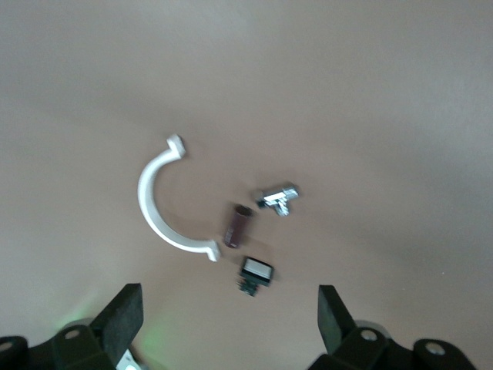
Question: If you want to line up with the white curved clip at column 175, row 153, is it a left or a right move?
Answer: left

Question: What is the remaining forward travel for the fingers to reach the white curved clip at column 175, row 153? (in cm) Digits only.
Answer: 26.6

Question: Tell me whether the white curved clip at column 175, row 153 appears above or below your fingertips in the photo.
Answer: above

